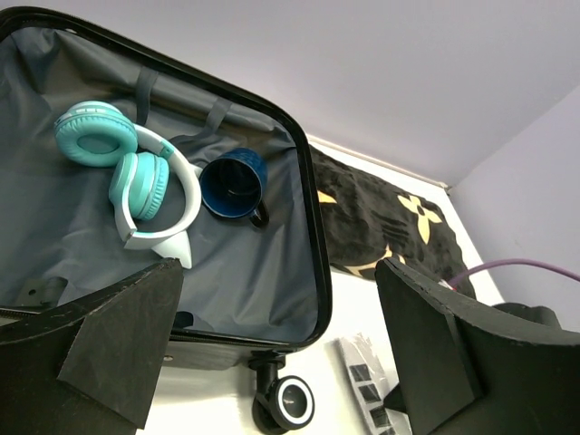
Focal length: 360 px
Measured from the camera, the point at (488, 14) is 66.5 centimeters away.
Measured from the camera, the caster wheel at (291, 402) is 38.6 centimeters away.
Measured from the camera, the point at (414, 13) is 64.4 centimeters away.
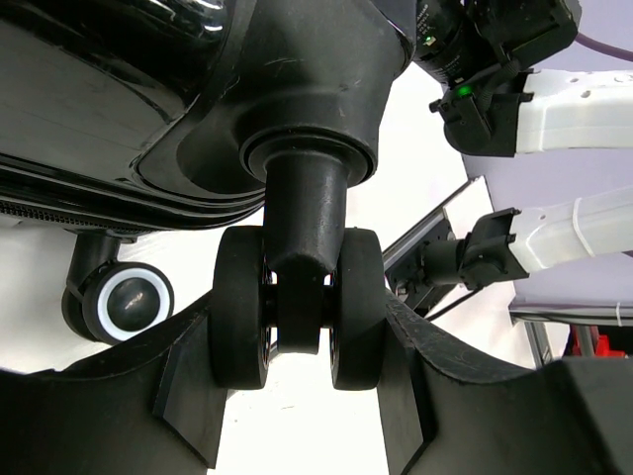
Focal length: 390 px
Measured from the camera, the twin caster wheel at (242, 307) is 10.9 centimeters away.
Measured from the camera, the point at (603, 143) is 32.0 centimeters away.
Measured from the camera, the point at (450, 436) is 6.2 centimeters away.
